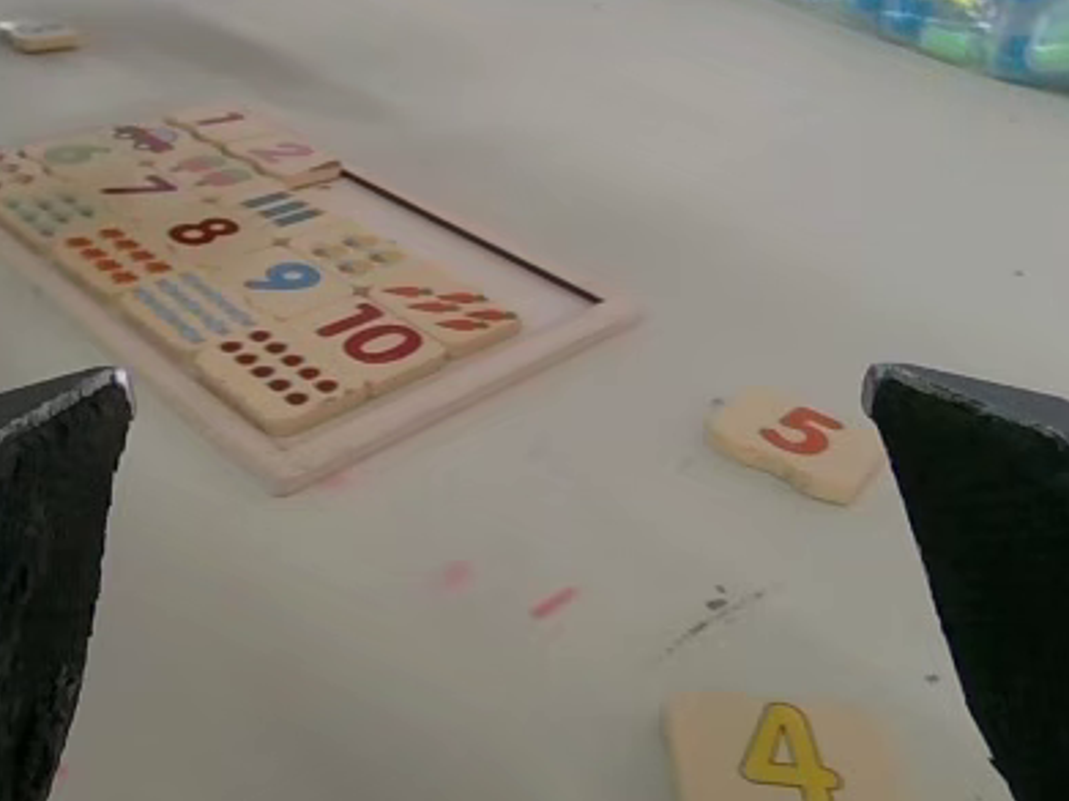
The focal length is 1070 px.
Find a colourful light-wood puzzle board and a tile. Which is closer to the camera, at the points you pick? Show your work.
Colourful light-wood puzzle board: pixel (362, 302), depth ≈ 28.5 cm
Tile: pixel (775, 777), depth ≈ 16.8 cm
Depths: 16.8 < 28.5
Closer: tile
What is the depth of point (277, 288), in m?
0.288
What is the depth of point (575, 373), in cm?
27.3
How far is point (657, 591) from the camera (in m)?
0.207
